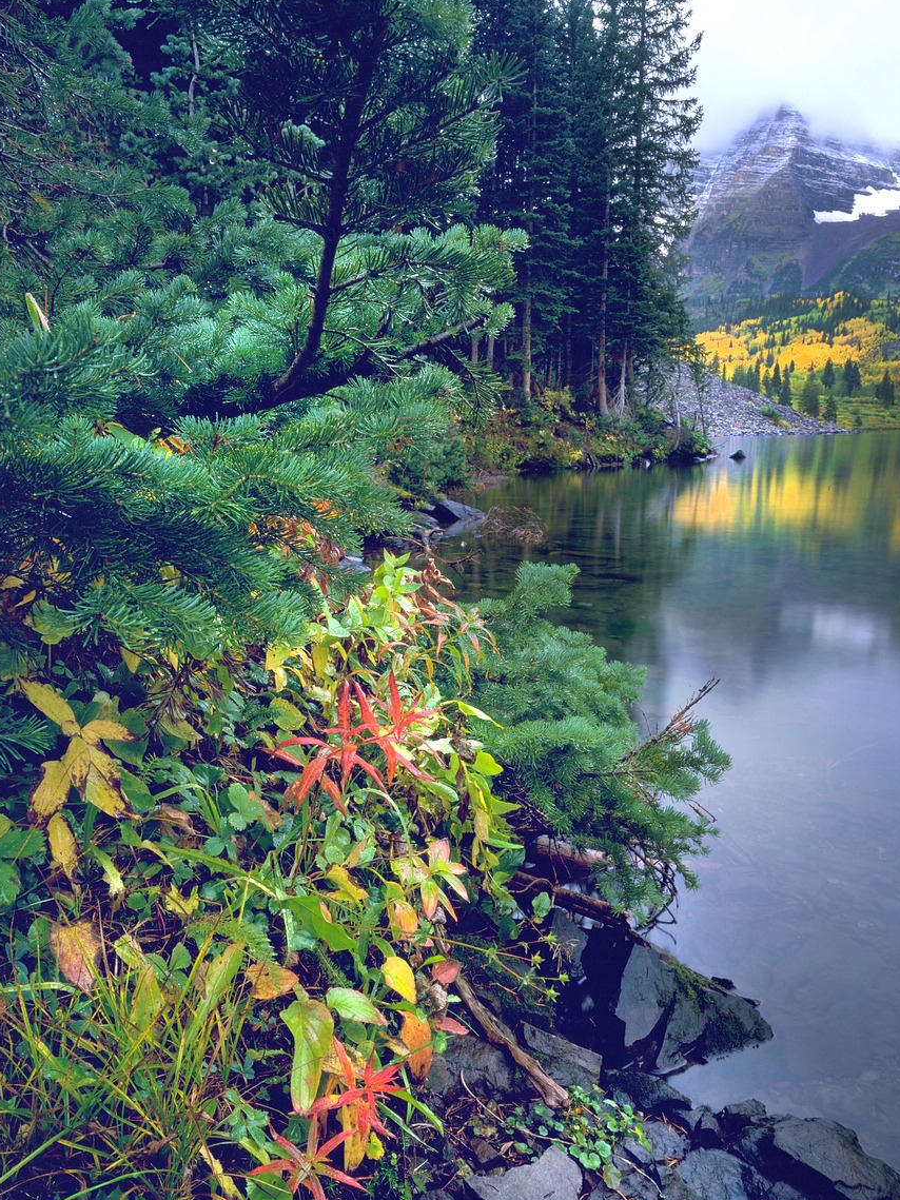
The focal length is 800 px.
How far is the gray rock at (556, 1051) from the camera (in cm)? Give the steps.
Opposite edges: (519, 1039), (600, 1076)
Physical span ≈ 29.9 cm
Span in the image = √((600 − 519)² + (1076 − 1039)²) = 89 px
Distance = focal length × physical span ÷ span in the image = 800 × 29.9 ÷ 89 = 268.8 cm
